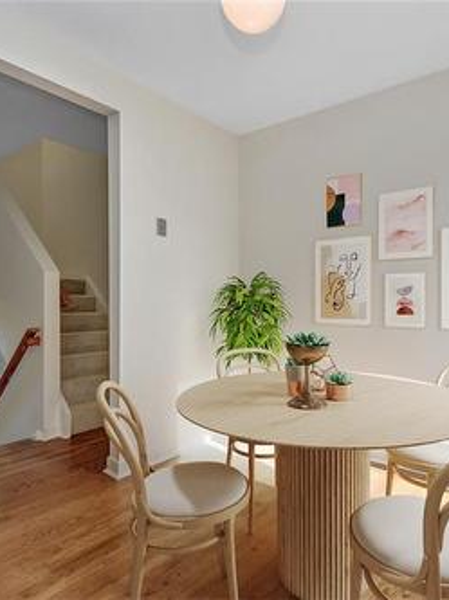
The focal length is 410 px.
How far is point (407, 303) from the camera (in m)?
2.805
